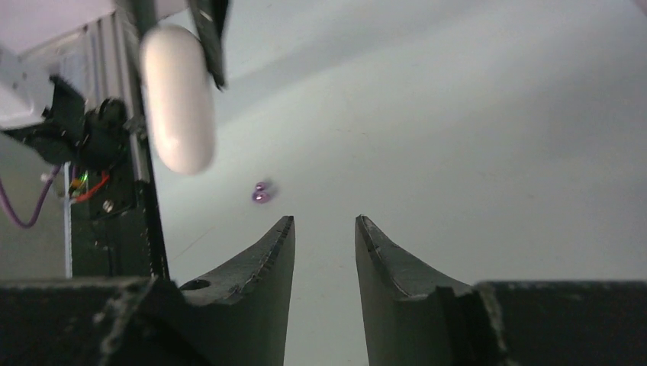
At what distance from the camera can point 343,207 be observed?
416 mm

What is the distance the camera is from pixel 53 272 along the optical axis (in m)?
0.462

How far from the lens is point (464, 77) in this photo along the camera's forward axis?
0.444 meters

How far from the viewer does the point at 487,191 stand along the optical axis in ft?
1.280

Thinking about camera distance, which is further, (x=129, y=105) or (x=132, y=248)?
(x=129, y=105)

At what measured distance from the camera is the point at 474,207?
38.7 centimetres

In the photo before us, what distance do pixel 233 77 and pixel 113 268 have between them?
12.92 inches

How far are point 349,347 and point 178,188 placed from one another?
314 millimetres

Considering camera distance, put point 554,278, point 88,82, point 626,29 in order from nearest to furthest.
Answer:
point 554,278 → point 626,29 → point 88,82

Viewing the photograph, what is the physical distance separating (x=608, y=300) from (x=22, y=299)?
0.060 m

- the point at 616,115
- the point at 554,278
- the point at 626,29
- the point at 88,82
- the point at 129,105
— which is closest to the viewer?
the point at 554,278

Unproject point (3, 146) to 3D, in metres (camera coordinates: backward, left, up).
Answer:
(-0.561, 0.557, 0.066)

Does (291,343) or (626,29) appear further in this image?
(626,29)

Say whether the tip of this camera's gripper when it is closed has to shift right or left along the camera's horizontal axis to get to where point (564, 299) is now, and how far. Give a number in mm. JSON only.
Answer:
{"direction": "right", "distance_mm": 25}

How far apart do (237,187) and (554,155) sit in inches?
15.83

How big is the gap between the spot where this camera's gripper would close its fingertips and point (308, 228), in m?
0.269

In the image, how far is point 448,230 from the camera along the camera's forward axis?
0.384 meters

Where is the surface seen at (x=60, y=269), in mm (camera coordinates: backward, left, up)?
(-461, 378, -121)

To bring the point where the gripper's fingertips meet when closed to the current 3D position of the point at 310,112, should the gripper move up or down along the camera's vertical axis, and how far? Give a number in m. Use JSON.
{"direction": "up", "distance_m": 0.120}

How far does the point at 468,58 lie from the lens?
453 millimetres

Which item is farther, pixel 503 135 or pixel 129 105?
pixel 129 105

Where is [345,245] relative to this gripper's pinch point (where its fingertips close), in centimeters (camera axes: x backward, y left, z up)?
(-25.1, -2.4, -5.7)

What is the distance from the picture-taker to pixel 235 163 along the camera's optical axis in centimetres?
46.6

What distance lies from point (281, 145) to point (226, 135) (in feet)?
0.293

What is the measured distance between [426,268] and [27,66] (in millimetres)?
465

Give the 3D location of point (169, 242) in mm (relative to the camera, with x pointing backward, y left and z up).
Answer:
(-446, 214, -79)

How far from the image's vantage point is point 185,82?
136mm
